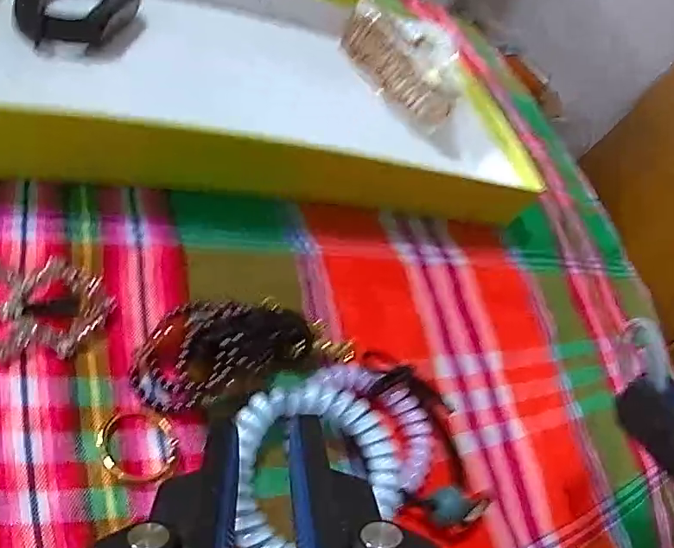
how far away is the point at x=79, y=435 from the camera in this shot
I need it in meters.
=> 0.121 meters
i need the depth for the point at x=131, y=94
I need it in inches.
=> 7.6 inches
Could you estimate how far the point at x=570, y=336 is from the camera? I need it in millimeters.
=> 271 millimeters
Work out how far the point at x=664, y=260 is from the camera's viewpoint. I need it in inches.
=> 37.1 inches
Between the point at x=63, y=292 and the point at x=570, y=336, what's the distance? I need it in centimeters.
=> 24.8 centimeters
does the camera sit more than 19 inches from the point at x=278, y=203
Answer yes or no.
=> no
